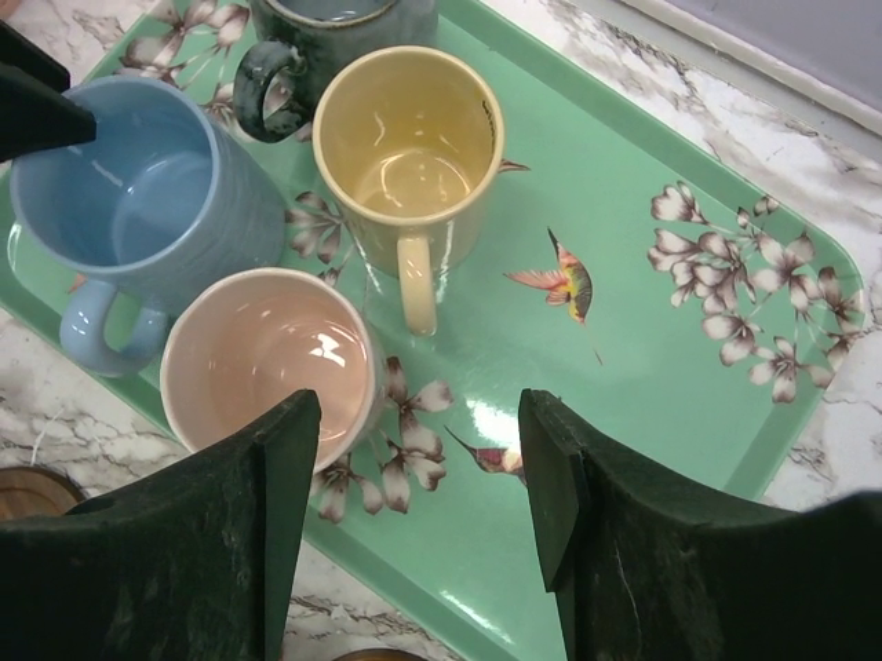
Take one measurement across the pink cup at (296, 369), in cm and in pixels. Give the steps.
Real size ≈ 8.8 cm
Edges: (166, 348), (381, 383)
Size in the image = sqrt((381 - 166)^2 + (383 - 348)^2) = 218 px
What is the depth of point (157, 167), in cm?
27.1
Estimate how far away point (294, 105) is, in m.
0.300
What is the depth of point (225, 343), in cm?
25.3
